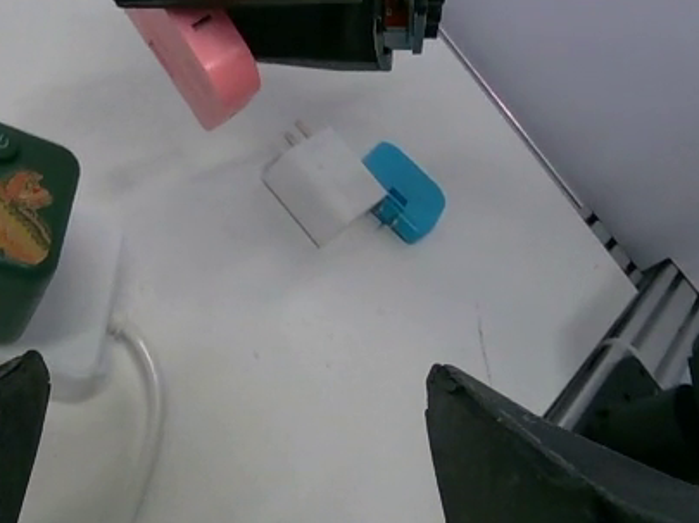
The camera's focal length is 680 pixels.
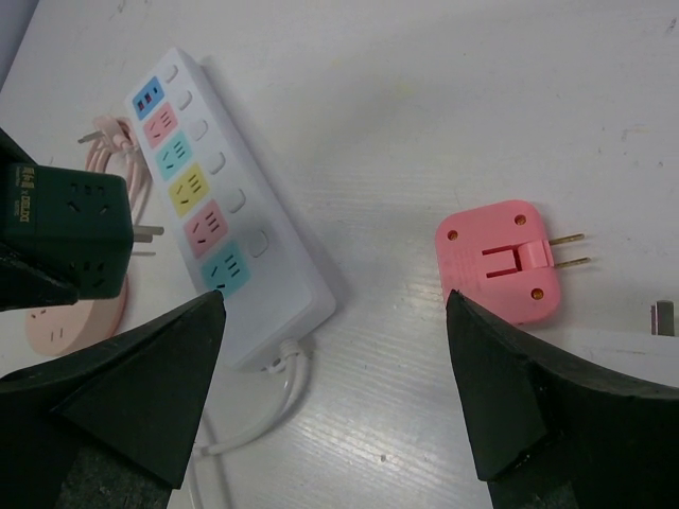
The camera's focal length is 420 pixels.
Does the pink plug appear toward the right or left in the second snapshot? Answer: Right.
